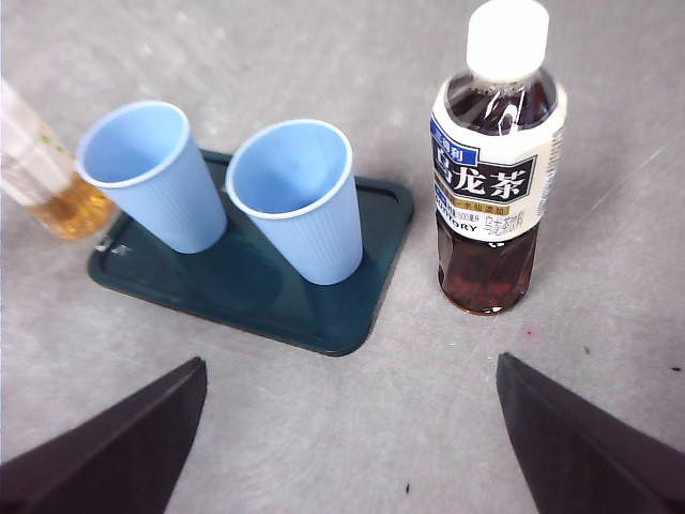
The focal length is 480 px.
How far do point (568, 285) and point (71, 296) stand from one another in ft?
1.346

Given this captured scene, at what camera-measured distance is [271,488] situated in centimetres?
31.2

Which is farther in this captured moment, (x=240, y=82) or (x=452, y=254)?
(x=240, y=82)

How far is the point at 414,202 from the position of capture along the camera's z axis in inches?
16.20

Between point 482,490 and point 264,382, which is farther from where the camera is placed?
point 264,382

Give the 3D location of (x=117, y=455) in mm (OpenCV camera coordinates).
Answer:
(-40, 35, 84)

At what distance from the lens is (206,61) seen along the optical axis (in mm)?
578

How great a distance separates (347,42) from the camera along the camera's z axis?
54.8cm

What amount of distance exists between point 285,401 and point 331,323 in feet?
0.209

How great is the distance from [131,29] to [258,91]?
0.257m

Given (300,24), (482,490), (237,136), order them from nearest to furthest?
(482,490)
(237,136)
(300,24)

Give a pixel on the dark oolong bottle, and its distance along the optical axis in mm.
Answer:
[495,171], 219 mm

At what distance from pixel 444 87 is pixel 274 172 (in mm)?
159

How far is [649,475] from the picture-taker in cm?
7.1

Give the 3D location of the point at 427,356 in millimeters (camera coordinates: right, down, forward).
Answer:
(54, 71, 339)

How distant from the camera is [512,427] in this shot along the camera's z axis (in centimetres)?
11.1

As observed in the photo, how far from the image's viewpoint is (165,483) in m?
0.102

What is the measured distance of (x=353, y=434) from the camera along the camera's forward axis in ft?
1.052
